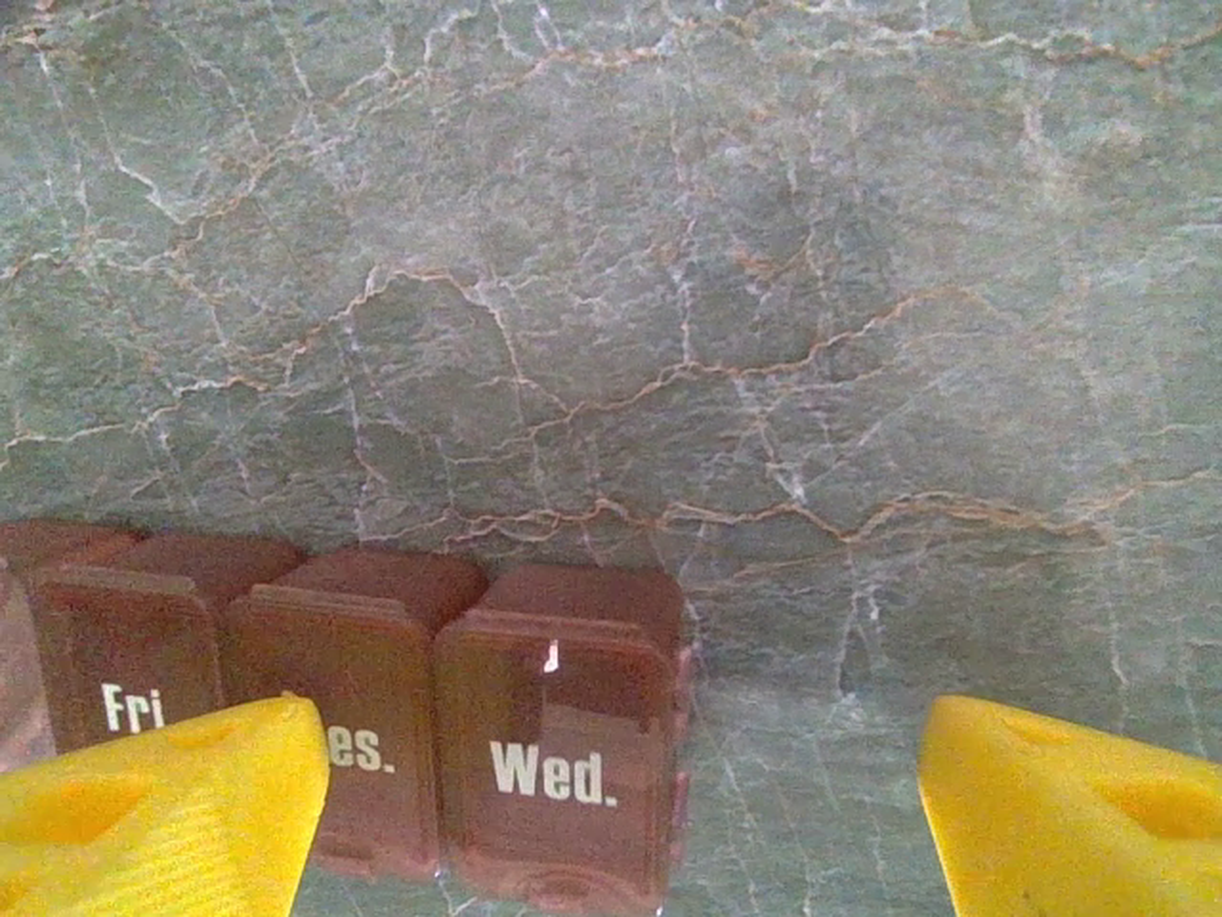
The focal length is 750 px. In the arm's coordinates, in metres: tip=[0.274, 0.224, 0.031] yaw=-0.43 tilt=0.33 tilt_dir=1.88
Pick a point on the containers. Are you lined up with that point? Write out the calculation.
Containers: at (382, 688)
Where the gripper would land: (621, 733)
Gap right in the image ≈ -0.028 m
Gap up in the image ≈ 0.007 m
Image right, in the arm's axes = (cos(yaw), sin(yaw)) = (cos(-0.43), sin(-0.43)) = (0.909, -0.417)
Image up, in the arm's axes = (-sin(yaw), cos(yaw)) = (0.417, 0.909)
Move = gap right * image right + gap up * image up = -0.028 * (0.909, -0.417) + 0.007 * (0.417, 0.909) = (-0.023, 0.018) m
New position = tip + move = (0.274, 0.224) + (-0.023, 0.018) = (0.251, 0.242) m
Length of the move = sqrt((-0.023)^2 + 0.018^2) = 0.029 m
Lined up (within 0.02 m)? 0.029 >= 0.02, so no
